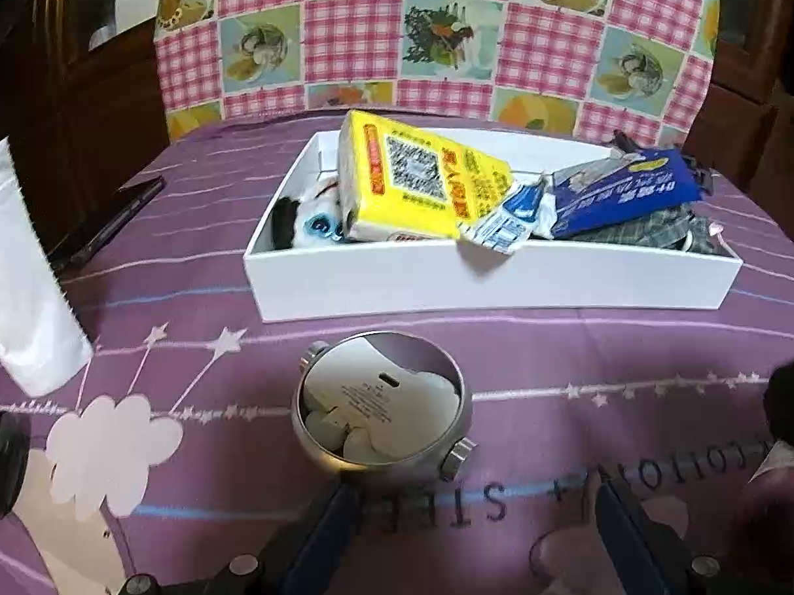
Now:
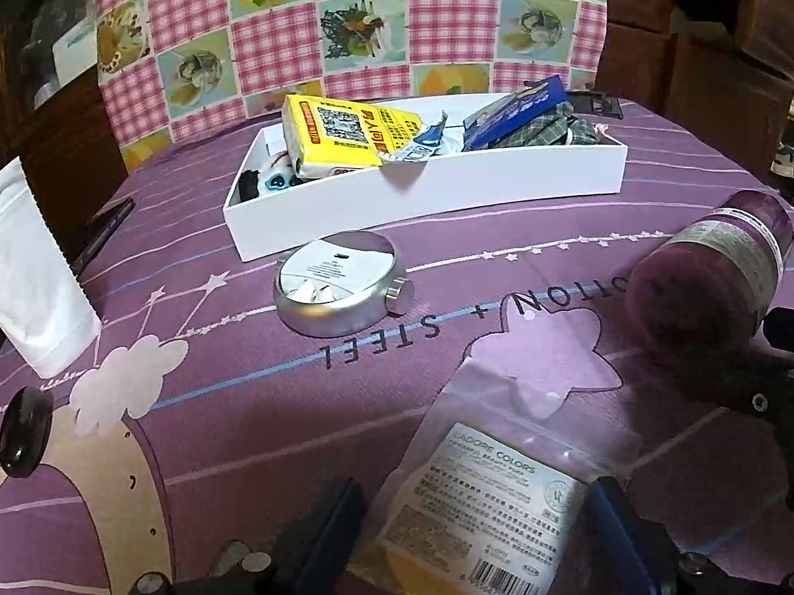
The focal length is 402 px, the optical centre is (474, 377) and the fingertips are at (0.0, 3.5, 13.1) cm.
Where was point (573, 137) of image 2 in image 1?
[692, 243]
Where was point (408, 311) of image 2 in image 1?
[469, 475]
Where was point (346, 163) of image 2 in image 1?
[414, 229]
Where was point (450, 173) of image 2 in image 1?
[543, 266]
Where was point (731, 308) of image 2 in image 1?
out of view
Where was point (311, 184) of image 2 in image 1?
[363, 247]
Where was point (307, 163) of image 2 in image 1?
[363, 221]
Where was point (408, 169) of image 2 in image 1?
[492, 255]
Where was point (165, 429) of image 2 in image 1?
[150, 550]
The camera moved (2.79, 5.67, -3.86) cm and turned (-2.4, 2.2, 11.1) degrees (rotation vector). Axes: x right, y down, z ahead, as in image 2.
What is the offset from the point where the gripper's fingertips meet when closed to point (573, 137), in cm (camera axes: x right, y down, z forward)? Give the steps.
In image 1: (692, 243)
Lens distortion: too large to triangulate
Estimated depth ≈ 22.0 cm
Right of the camera ≈ 6.4 cm
Down from the camera ≈ -15.4 cm
Offset = (right, down, depth) - fingertips = (6.4, -15.4, 22.0) - (0.0, 3.5, 13.1) = (6.4, -18.9, 8.9) cm
If I closed now, would that point be between the fingertips? no
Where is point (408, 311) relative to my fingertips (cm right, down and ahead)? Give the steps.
In image 1: (469, 475)
Lens distortion: small
Corrected for the turn = (469, 475) rotated by (2.4, -2.2, -11.1) degrees = (471, 458)
Shift in y = 458 - 311 = 147 px
Pixels from centre = 458 - 377 = 81 px
Depth = (focal length × move down - pixels from centre × move ahead) / shift = (402 × 5.67 - 81 × (-3.86)) / 147 = (2279.34 - (-312.66)) / 147 = 2592 / 147 = 17.6 cm
Right of the camera = (x - centre x) × depth / focal length = (408 - 474) × 17.6 / 402 = -2.9 cm
Down from the camera = (y - centre y) × depth / focal length = (311 - 377) × 17.6 / 402 = -2.9 cm
Offset = (right, down, depth) - fingertips = (-2.9, -2.9, 17.6) - (0.0, 3.5, 13.1) = (-2.9, -6.4, 4.5) cm
If I closed now, would that point be between the fingertips? no
